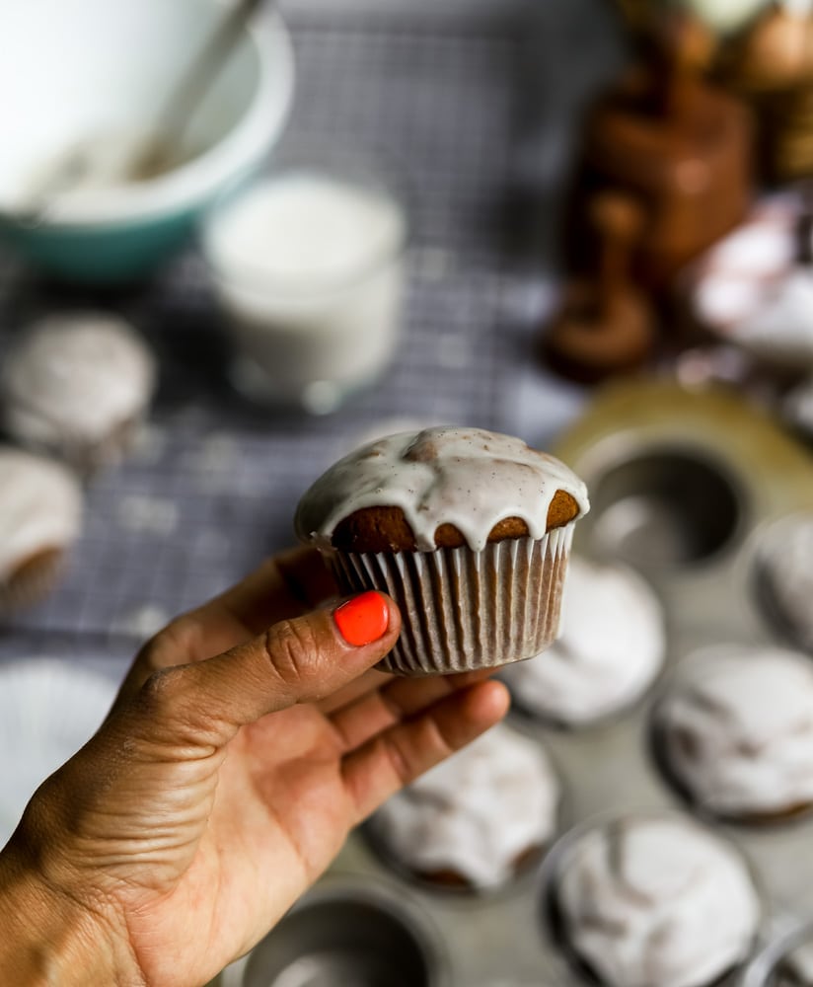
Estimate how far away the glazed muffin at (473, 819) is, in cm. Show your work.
Edges: (391, 866), (549, 759)
Physical size ≈ 6.8 cm
Size in the image = √((549 − 391)² + (866 − 759)²) = 191 px
Focal length ≈ 1550 px
Distance from the camera = focal length × physical size ÷ size in the image = 1550 × 6.8 ÷ 191 = 55.2 cm
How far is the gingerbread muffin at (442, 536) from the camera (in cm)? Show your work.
Edges: (296, 508), (589, 508)
Physical size ≈ 7.8 cm
Size in the image = 589 − 296 = 293 px
Distance from the camera = focal length × physical size ÷ size in the image = 1550 × 7.8 ÷ 293 = 41.3 cm
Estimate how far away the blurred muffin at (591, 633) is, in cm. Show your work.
Edges: (633, 570), (542, 719)
Physical size ≈ 6.6 cm
Size in the image = √((633 − 542)² + (719 − 570)²) = 175 px
Distance from the camera = focal length × physical size ÷ size in the image = 1550 × 6.6 ÷ 175 = 58.5 cm
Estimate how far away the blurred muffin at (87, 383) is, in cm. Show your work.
Edges: (79, 313), (80, 472)
Physical size ≈ 7.0 cm
Size in the image = √((80 − 79)² + (472 − 313)²) = 159 px
Distance from the camera = focal length × physical size ÷ size in the image = 1550 × 7.0 ÷ 159 = 68.2 cm
